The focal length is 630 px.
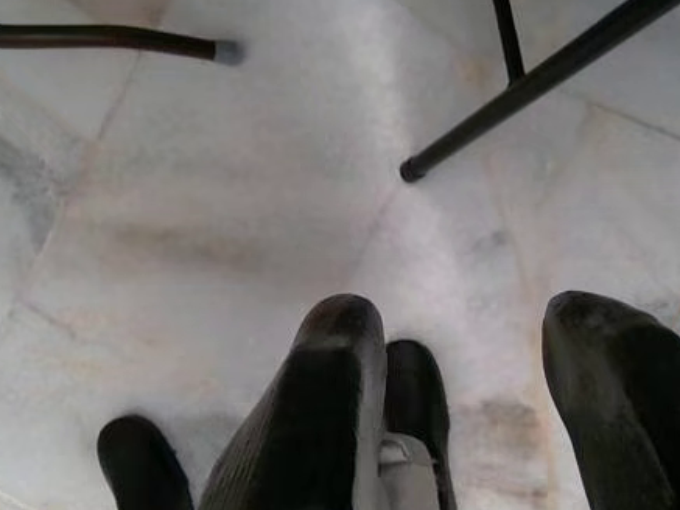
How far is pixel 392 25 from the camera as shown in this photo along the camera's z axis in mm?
678

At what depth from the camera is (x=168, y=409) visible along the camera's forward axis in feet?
2.214

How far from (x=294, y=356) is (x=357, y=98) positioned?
2.054 feet

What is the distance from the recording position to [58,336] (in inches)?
27.67

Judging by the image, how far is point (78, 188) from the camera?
71.7cm

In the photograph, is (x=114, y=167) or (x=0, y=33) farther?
(x=114, y=167)

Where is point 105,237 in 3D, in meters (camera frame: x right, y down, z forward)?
(-0.252, -0.018, 0.706)

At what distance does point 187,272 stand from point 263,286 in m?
0.085

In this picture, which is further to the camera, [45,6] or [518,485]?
[45,6]

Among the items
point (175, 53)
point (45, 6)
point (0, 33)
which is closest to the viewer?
point (0, 33)

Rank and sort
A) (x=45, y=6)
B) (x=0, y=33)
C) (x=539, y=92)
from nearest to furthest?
(x=539, y=92) < (x=0, y=33) < (x=45, y=6)

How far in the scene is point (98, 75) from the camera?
2.386ft

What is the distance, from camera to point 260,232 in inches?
26.71

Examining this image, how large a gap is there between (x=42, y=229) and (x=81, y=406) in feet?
0.650

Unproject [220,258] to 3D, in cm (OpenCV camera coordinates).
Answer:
(-12.5, 0.5, 68.3)

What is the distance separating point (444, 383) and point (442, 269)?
0.117 metres

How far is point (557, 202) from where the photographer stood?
633mm

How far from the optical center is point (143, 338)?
2.254ft

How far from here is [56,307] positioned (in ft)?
2.318

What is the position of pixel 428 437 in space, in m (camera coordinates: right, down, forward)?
(0.083, 0.169, 0.568)

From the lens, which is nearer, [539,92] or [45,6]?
[539,92]

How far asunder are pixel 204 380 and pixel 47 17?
0.447 m

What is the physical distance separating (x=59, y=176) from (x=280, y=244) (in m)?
0.261
